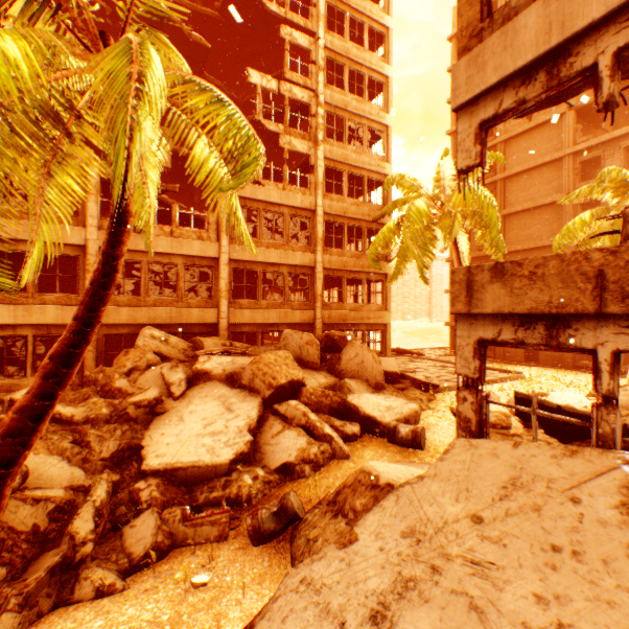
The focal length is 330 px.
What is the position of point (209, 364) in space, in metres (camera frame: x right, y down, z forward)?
(-3.47, 1.65, 11.21)

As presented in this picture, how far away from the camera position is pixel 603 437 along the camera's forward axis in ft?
11.0

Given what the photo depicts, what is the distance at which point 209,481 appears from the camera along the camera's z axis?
706 centimetres

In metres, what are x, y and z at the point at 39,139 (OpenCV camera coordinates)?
(-3.36, -2.14, 4.16)

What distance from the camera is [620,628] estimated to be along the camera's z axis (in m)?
1.76

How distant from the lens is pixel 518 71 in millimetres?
4048

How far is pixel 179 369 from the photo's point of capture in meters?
10.8

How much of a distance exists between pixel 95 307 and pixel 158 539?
430cm

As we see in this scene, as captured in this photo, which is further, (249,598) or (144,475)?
(144,475)

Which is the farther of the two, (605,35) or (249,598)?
(249,598)

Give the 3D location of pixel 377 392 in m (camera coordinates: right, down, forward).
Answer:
(2.28, 2.78, 11.94)

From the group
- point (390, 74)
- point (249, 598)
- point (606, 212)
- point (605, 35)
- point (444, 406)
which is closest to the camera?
point (605, 35)

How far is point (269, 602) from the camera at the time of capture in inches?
99.9

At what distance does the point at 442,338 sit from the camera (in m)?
46.3

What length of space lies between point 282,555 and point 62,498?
12.6 feet

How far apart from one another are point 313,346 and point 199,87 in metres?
9.18

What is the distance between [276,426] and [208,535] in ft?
10.0

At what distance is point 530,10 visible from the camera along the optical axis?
12.8ft

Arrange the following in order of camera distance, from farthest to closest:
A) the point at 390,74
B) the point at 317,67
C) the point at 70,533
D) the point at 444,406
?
the point at 390,74
the point at 317,67
the point at 444,406
the point at 70,533

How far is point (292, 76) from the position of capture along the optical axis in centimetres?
1725

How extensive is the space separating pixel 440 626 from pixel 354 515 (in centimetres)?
293

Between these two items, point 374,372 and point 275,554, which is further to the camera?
point 374,372

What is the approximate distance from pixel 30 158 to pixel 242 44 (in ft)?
78.0
